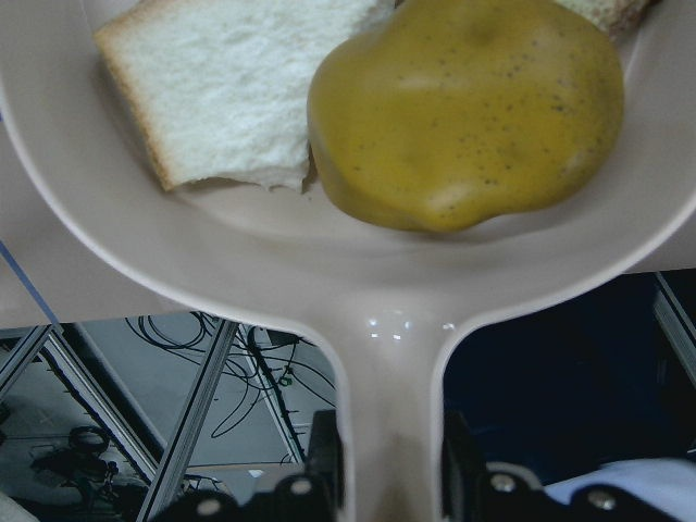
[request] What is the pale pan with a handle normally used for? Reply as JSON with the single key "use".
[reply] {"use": "cooking food"}
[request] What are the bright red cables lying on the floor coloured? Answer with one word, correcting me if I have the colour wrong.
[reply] Black
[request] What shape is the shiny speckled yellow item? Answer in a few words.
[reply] Rounded and lumpy
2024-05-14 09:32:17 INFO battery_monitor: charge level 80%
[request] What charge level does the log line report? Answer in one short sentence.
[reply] The log line reports a charge level of 80%.
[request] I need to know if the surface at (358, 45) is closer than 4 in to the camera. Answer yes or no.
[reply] No
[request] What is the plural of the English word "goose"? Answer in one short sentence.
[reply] The plural of "goose" is "geese".
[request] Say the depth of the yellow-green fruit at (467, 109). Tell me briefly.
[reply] About 5.8 in from the camera.
